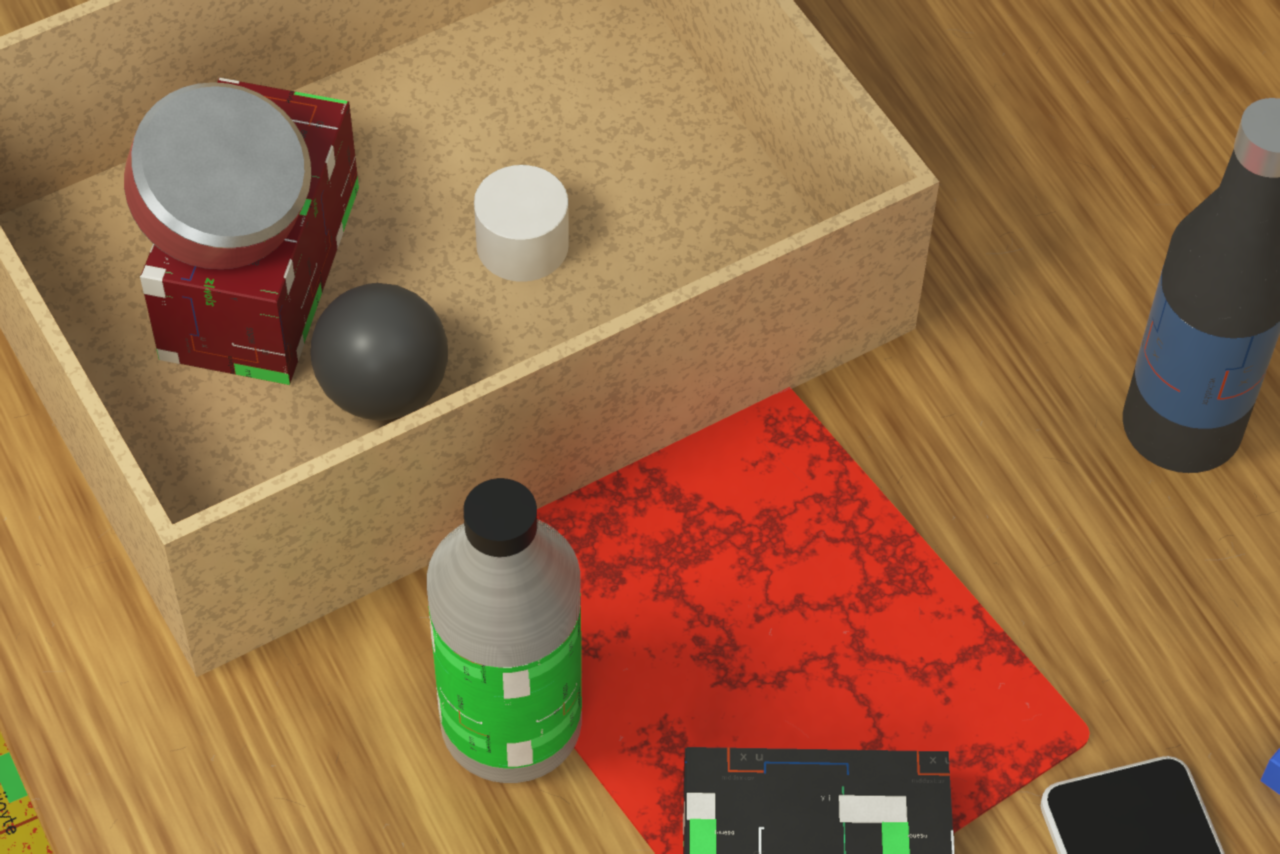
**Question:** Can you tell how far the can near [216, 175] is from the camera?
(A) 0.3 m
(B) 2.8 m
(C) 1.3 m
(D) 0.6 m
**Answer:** C

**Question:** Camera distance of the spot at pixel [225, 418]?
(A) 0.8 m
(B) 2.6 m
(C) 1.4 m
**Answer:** C

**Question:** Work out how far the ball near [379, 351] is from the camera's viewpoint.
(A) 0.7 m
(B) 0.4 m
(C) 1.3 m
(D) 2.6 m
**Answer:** C

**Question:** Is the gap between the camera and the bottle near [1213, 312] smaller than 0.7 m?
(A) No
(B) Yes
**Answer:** A

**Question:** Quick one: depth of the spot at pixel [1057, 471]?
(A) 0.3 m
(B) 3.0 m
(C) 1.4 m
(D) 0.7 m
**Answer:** C

